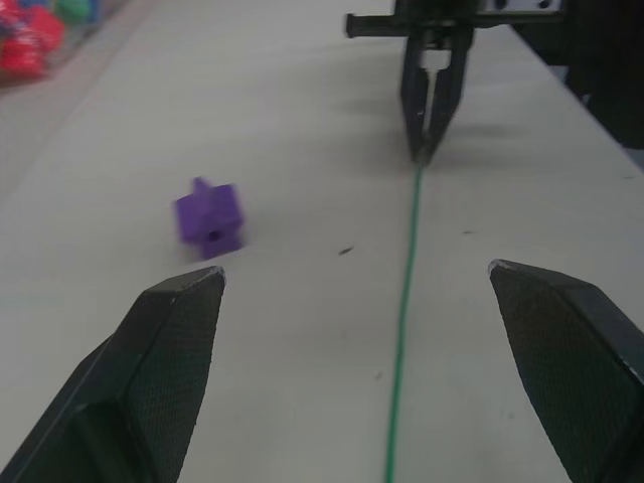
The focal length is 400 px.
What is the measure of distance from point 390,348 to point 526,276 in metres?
0.095

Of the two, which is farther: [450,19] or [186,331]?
[450,19]

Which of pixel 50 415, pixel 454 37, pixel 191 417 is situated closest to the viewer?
pixel 50 415

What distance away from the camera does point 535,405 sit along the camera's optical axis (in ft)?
0.266

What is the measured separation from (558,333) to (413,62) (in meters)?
0.185

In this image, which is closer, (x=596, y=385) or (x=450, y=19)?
(x=596, y=385)

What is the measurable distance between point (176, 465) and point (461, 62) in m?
0.220

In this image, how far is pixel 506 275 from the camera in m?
0.094

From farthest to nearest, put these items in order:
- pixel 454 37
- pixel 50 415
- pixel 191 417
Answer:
pixel 454 37 > pixel 191 417 > pixel 50 415

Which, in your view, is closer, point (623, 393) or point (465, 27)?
point (623, 393)

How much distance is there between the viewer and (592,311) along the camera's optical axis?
0.224 feet

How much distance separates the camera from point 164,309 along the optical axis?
0.232 feet

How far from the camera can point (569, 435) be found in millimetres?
70

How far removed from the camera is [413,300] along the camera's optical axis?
0.608 feet

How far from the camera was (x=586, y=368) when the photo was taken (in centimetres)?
6.5

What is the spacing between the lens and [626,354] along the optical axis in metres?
0.060

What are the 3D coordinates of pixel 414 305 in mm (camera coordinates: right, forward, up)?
(43, 183, -30)

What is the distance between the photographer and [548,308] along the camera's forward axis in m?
0.077

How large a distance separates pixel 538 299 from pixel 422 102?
164 millimetres

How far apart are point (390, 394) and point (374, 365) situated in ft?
0.046

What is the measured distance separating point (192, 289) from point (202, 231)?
138mm

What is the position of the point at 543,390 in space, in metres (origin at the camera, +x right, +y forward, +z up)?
(0.044, 0.078, -0.030)

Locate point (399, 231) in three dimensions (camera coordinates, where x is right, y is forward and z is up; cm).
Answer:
(4.3, 21.8, 0.5)
